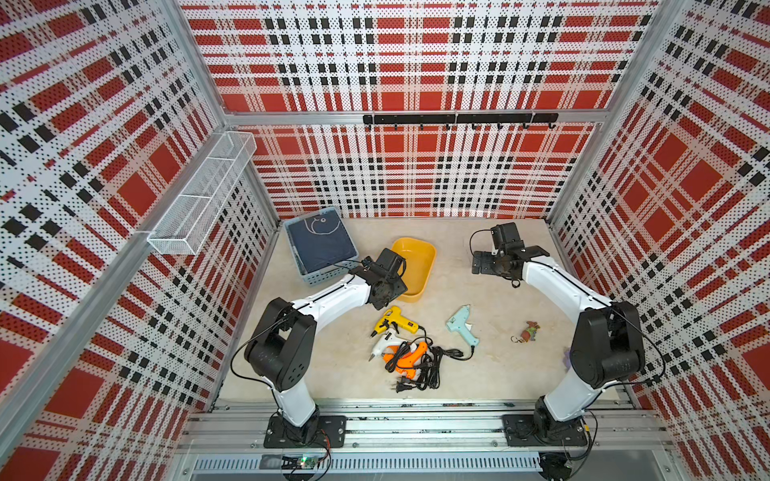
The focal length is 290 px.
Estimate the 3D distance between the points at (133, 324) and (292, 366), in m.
0.419
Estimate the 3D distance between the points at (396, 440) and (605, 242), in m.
0.882
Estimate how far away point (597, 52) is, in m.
0.798
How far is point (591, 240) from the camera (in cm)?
104.1
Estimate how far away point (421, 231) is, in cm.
120.8
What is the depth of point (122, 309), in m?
0.596
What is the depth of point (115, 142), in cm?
58.6
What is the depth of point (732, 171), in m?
0.598
